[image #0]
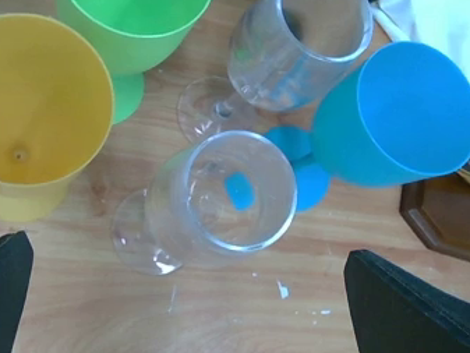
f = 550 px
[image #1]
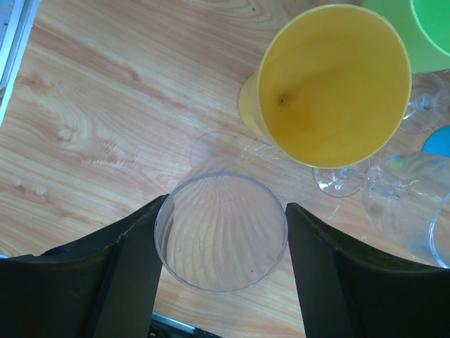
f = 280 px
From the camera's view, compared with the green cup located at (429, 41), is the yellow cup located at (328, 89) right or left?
left
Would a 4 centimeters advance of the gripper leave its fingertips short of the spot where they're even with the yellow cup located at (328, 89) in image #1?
yes
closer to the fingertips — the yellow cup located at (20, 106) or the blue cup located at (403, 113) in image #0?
the yellow cup
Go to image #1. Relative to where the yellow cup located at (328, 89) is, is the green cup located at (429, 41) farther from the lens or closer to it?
closer
